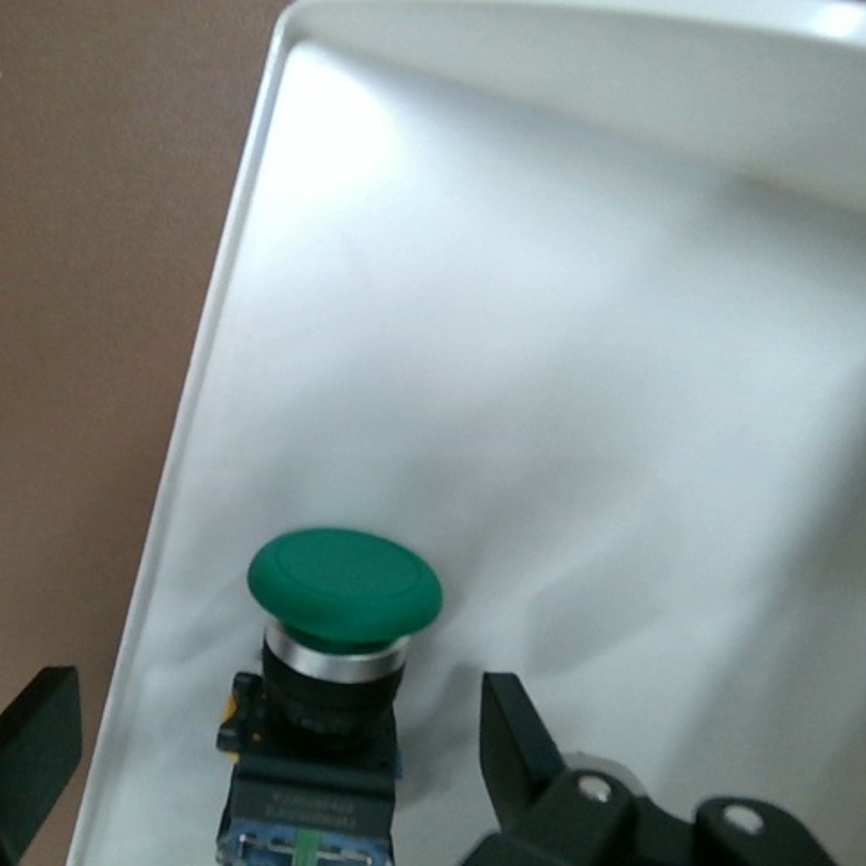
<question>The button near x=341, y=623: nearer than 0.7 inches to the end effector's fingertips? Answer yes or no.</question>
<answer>no</answer>
